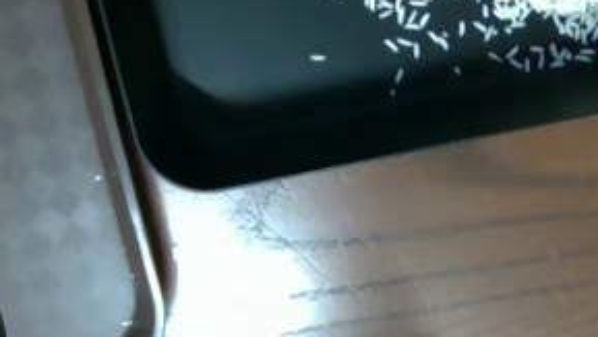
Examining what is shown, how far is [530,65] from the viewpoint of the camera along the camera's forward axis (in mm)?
274

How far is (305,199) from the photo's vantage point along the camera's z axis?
0.295 meters

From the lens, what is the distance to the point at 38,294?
1.001 ft

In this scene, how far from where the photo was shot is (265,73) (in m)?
0.275

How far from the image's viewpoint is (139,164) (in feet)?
0.946

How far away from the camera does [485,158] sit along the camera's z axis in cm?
29.0

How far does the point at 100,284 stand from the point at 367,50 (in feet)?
0.509

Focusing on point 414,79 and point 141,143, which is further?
point 414,79

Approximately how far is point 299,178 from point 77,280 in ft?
0.353

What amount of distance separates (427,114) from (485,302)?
0.096 meters

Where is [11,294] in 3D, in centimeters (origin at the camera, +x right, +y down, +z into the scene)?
(-12.7, 5.5, 30.5)

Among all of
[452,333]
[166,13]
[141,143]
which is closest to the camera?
[141,143]

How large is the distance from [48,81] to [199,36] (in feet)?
0.214

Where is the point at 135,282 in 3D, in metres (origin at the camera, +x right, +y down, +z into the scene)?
(-0.072, 0.049, 0.303)

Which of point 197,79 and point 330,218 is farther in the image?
point 330,218

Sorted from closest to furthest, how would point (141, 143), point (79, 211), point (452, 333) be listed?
point (141, 143) < point (79, 211) < point (452, 333)

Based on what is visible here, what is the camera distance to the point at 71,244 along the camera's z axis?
0.977 ft

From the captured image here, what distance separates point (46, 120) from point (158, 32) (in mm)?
61

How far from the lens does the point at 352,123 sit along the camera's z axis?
27.8 cm

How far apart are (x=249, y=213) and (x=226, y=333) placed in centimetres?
5.9

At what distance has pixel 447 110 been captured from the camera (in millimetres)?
275

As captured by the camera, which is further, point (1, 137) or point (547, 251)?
point (547, 251)

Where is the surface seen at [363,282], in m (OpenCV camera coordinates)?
(0.029, 0.050, 0.308)
